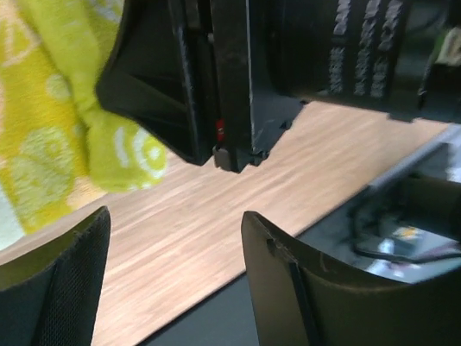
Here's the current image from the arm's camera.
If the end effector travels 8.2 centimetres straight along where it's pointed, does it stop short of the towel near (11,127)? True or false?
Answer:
false
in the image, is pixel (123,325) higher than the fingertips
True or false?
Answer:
false
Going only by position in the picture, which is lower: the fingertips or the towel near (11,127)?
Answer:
the fingertips
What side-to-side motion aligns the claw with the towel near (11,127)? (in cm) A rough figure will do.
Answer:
left 9 centimetres
